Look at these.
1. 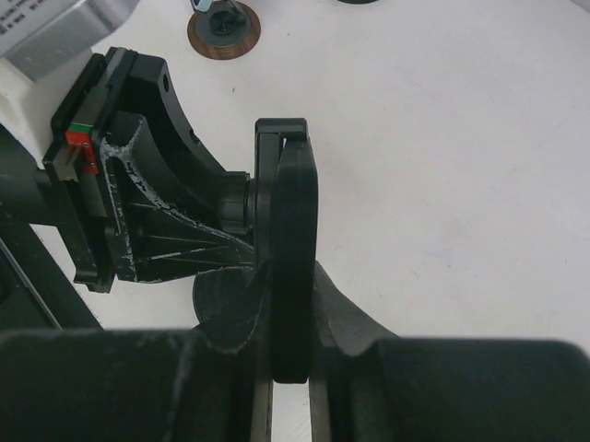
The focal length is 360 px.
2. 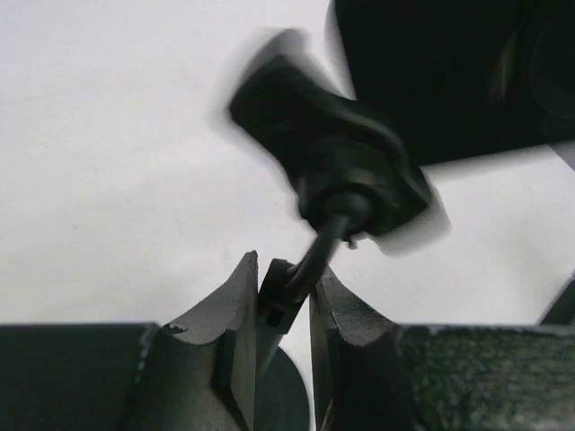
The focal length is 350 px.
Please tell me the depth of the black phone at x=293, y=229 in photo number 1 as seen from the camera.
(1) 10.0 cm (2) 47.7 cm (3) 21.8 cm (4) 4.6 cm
1

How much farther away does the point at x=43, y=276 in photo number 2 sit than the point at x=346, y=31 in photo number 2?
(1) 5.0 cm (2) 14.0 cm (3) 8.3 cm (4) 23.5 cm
2

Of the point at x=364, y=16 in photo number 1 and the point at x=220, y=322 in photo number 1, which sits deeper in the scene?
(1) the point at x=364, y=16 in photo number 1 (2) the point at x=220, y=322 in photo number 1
1

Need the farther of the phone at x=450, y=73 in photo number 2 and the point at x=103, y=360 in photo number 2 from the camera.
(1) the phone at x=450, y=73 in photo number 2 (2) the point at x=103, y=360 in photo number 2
1

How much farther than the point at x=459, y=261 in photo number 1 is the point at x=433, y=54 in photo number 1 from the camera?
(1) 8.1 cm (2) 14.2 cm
1

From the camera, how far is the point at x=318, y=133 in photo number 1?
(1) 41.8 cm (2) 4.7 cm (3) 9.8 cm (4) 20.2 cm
1

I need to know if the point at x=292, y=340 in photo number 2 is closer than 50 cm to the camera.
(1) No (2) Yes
2

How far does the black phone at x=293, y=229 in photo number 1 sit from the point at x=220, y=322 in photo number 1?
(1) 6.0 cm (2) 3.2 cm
2

